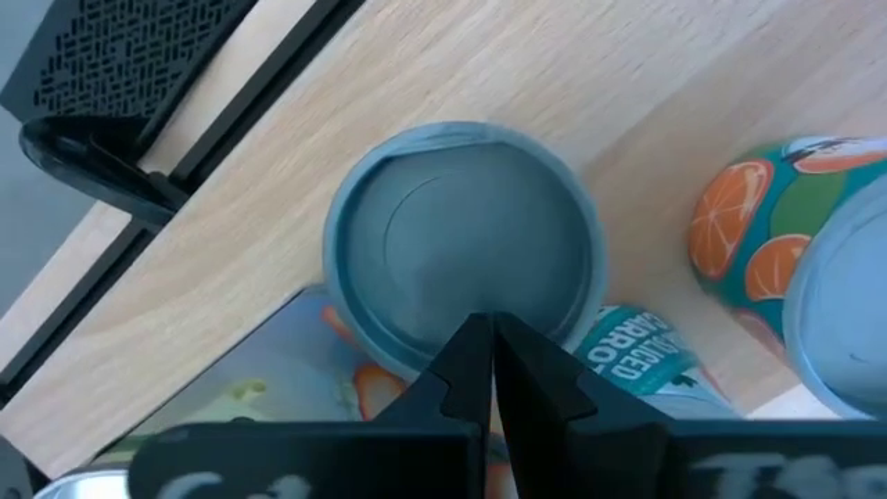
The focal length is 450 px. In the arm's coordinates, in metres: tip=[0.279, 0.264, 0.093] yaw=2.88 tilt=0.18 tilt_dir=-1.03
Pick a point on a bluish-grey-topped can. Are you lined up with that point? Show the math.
Bluish-grey-topped can: at (463, 234)
Spot straight below the gripper: (496, 273)
Offset right in the picture ≈ -0.007 m
Offset up in the picture ≈ 0.023 m
Picture right, in the arm's axes = (cos(yaw), sin(yaw)) = (cos(2.88), sin(2.88)) = (-0.966, 0.259)
Picture up, in the arm's axes = (-sin(yaw), cos(yaw)) = (-0.259, -0.966)
Move = offset right · picture right + offset up · picture up = -0.007 · (-0.966, 0.259) + 0.023 · (-0.259, -0.966) = (0.001, -0.024) m
Goal = tip + move = (0.279, 0.264) + (0.001, -0.024) = (0.280, 0.240) m
Length of the move = √(0.001² + (-0.024)²) = 0.024 m
Lined up (within 0.02 m)? 0.024 ≥ 0.02, so no
